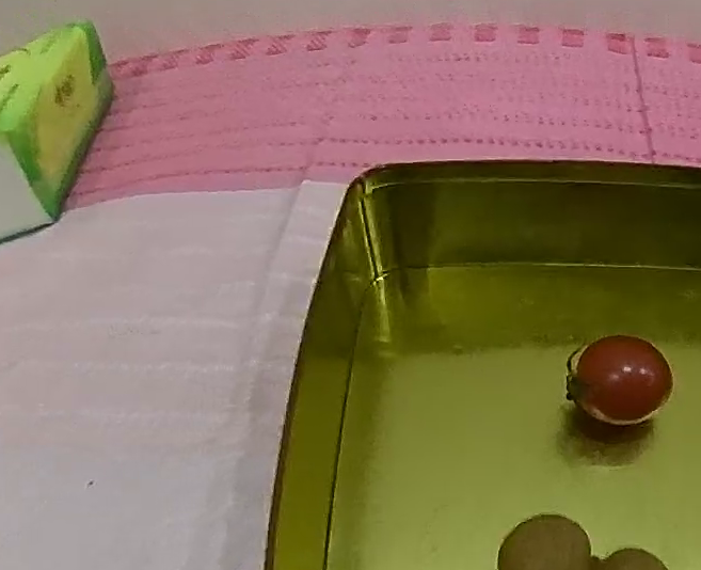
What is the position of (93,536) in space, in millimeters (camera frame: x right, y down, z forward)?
(-90, 75, 197)

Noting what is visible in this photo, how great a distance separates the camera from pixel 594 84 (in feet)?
1.057

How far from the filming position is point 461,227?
0.747 feet

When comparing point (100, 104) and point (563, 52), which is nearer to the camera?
point (563, 52)

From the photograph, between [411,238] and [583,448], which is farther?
[411,238]

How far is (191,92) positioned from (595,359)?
1.001 ft

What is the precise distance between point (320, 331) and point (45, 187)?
21.8 centimetres

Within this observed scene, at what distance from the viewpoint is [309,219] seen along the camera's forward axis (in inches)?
10.95

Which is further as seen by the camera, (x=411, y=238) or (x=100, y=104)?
(x=100, y=104)

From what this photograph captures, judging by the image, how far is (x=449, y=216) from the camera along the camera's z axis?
0.224 m

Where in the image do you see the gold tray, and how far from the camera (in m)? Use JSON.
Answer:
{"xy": [337, 395], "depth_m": 0.199}

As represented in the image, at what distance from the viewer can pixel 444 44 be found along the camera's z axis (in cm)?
36.6

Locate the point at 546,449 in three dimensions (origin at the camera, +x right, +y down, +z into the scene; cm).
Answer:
(5.9, 4.9, 18.7)

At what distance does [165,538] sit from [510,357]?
0.127 meters

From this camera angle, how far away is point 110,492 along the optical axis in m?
0.207

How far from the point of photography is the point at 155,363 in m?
0.241

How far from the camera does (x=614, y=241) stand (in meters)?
0.222

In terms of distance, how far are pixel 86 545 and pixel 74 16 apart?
385 millimetres
